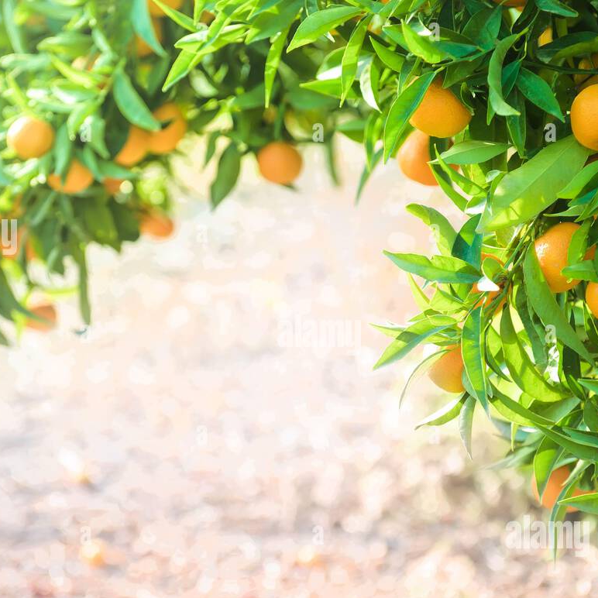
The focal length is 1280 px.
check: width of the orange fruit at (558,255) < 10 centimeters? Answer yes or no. yes
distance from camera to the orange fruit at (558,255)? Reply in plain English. It's about 112.1 centimeters away.
